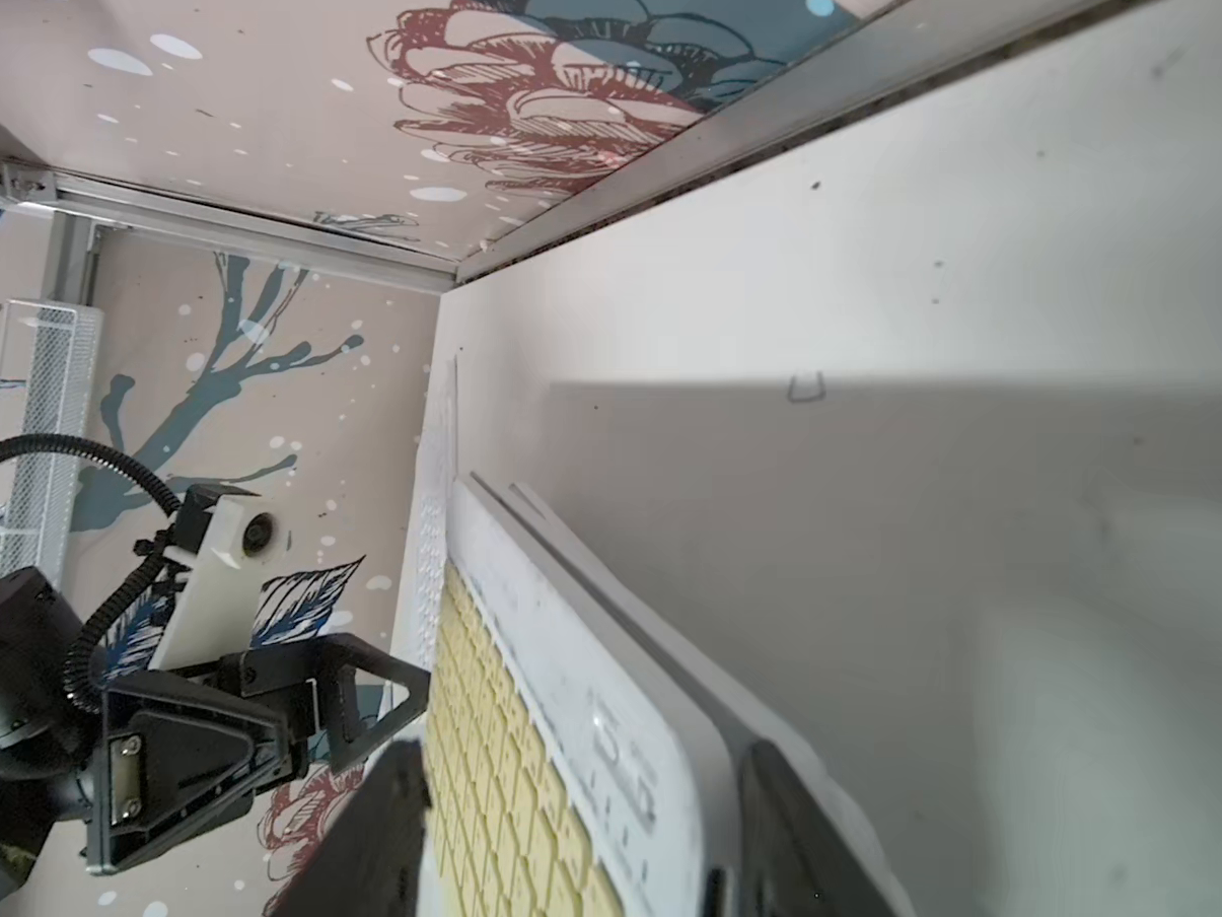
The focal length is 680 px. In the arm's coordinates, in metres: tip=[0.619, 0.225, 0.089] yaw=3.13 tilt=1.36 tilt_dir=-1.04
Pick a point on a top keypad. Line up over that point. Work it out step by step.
Top keypad: at (559, 734)
Where the gripper would land: (664, 778)
Gap right in the image ≈ -0.046 m
Gap up in the image ≈ 0.008 m
Image right, in the arm's axes = (cos(yaw), sin(yaw)) = (cos(3.13), sin(3.13)) = (-1.000, 0.012)
Image up, in the arm's axes = (-sin(yaw), cos(yaw)) = (-0.012, -1.000)
Move = gap right · image right + gap up · image up = -0.046 · (-1.000, 0.012) + 0.008 · (-0.012, -1.000) = (0.046, -0.009) m
New position = tip + move = (0.619, 0.225) + (0.046, -0.009) = (0.665, 0.216) m
Length of the move = √(0.046² + (-0.009)²) = 0.047 m
Lined up before the move (within 0.02 m)? 0.047 ≥ 0.02, so no
